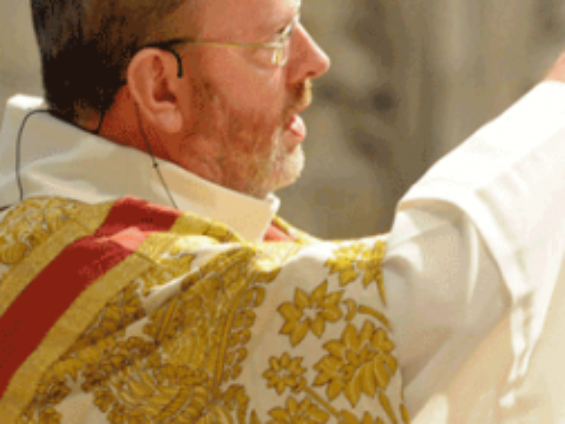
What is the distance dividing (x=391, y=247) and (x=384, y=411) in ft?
0.36

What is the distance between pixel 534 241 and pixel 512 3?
6.36 meters

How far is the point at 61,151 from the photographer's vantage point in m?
2.79

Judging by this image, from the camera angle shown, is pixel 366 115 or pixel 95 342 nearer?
pixel 95 342

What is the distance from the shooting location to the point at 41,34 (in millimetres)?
2794

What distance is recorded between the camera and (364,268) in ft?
8.03

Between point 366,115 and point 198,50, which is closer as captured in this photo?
point 198,50

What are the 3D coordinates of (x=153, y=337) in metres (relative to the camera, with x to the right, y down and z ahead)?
(-0.09, 0.09, 2.50)

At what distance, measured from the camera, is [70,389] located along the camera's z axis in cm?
254

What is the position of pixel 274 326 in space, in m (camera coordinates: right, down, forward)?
(-0.01, 0.08, 2.47)

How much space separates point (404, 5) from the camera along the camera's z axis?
28.8 feet

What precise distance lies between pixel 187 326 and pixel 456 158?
22 cm

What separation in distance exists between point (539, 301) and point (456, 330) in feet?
0.32

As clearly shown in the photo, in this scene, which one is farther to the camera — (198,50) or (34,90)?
(34,90)

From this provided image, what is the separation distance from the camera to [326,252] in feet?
8.16

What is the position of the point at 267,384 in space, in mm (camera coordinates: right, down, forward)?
(-10, 118, 2467)

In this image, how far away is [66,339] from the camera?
254cm

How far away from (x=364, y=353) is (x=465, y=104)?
246 inches

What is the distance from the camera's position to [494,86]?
8683mm

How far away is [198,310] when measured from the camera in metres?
2.49

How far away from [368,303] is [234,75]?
13.0 inches
